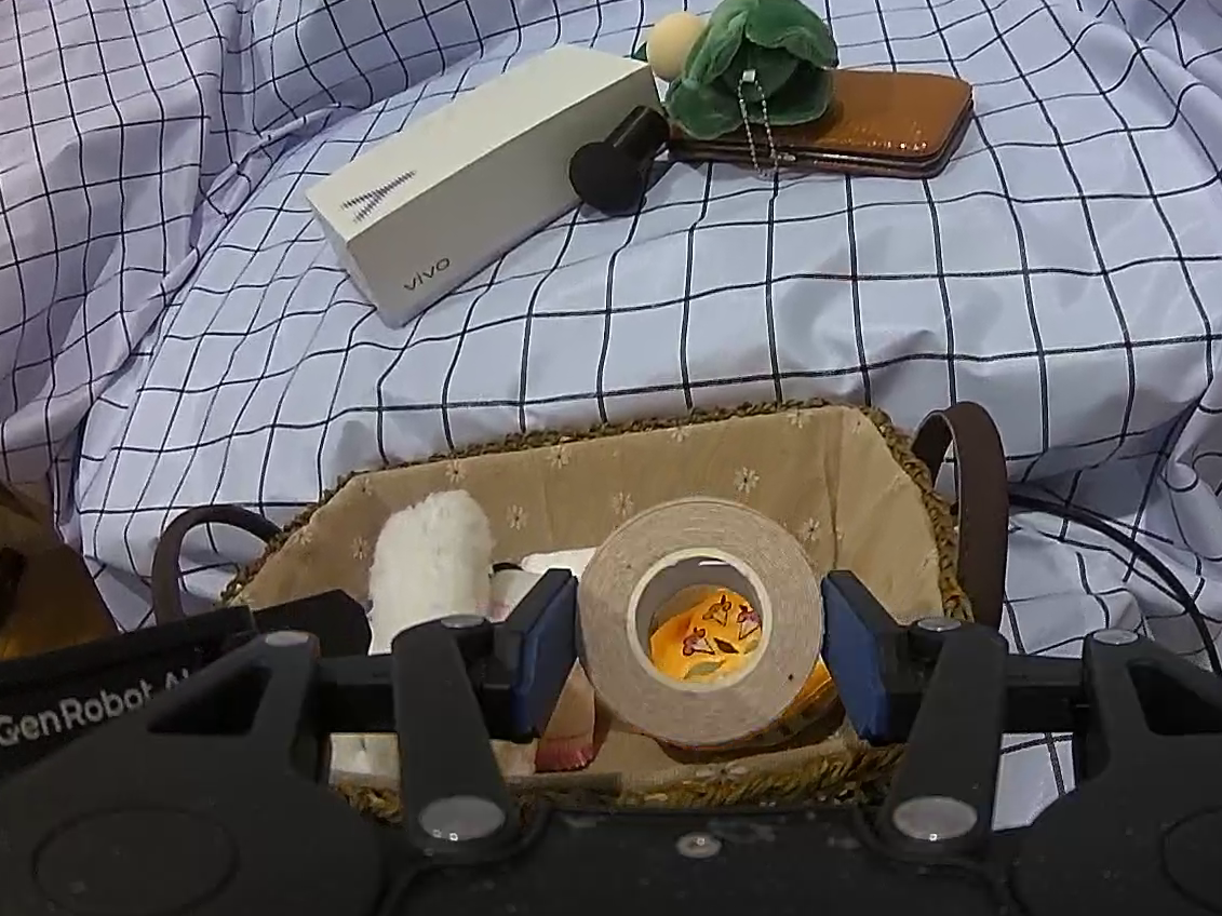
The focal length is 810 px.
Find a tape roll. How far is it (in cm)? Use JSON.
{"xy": [692, 544], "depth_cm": 13.1}
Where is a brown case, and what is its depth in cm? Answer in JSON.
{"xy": [889, 120], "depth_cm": 36.2}
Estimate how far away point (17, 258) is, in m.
0.377
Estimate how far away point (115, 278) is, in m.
0.452
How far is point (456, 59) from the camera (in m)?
0.603
